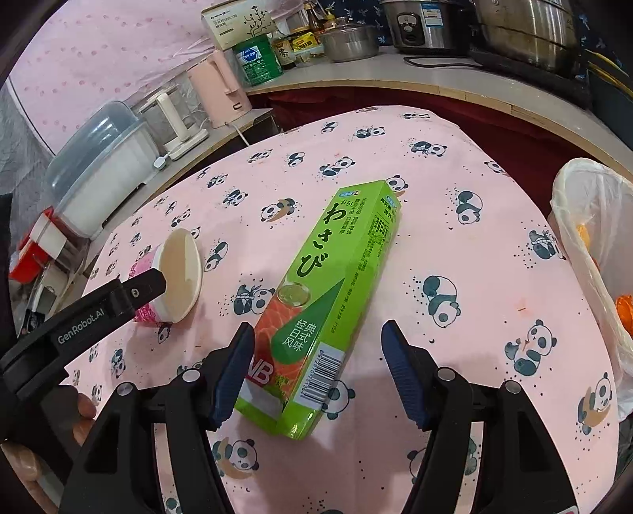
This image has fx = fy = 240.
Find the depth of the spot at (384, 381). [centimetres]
Somewhere near 11.4 centimetres.
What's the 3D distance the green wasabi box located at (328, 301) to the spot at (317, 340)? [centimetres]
Looks like 2.1 centimetres.
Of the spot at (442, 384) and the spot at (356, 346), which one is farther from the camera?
The spot at (356, 346) is the more distant one.
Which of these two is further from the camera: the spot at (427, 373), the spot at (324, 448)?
I'd go with the spot at (324, 448).
